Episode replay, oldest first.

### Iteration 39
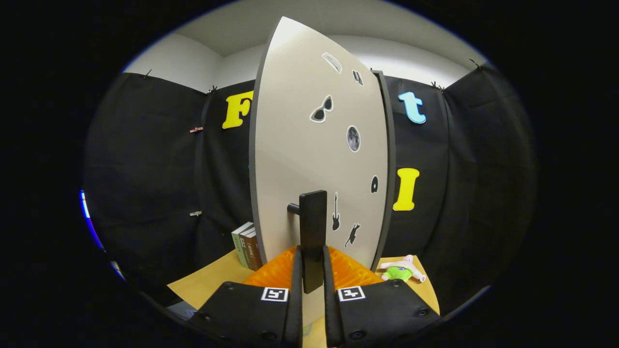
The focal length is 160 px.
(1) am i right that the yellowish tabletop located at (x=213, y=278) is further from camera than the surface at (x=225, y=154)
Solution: No
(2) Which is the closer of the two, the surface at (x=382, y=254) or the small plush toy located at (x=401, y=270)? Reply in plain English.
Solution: Looking at the surface at (x=382, y=254) and the small plush toy located at (x=401, y=270), what sits nearer the lens is the small plush toy located at (x=401, y=270).

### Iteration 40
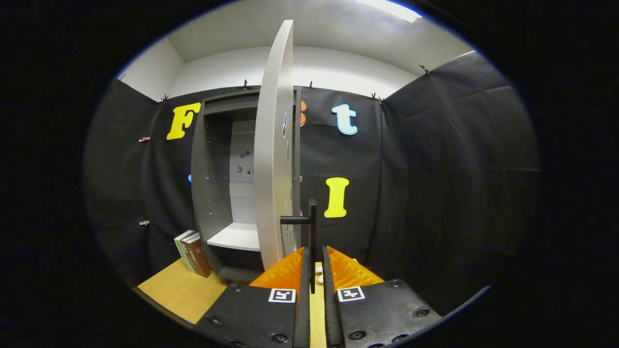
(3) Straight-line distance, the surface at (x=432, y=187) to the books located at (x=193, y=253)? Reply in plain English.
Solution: The segment joining the surface at (x=432, y=187) and the books located at (x=193, y=253) has a length of 46.3 inches.
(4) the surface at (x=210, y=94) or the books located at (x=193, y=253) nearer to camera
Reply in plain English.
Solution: Depth-wise, of the surface at (x=210, y=94) and the books located at (x=193, y=253), the nearer is the books located at (x=193, y=253).
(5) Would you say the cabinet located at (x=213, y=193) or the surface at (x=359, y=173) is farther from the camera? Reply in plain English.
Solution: Seen from the camera, of the cabinet located at (x=213, y=193) and the surface at (x=359, y=173) the further one is the surface at (x=359, y=173).
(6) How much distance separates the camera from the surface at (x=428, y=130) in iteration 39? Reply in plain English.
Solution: The distance from the camera to the surface at (x=428, y=130) in iteration 39 comes out to 28.9 inches.
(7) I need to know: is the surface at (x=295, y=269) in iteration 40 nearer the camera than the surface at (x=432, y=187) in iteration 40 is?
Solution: Yes
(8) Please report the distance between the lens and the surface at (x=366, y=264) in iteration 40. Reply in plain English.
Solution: From the lens, the surface at (x=366, y=264) in iteration 40 is about 40.8 inches away.
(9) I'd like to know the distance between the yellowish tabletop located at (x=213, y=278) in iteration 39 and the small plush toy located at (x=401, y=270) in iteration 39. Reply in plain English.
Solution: The yellowish tabletop located at (x=213, y=278) in iteration 39 and the small plush toy located at (x=401, y=270) in iteration 39 are 30.9 inches apart.
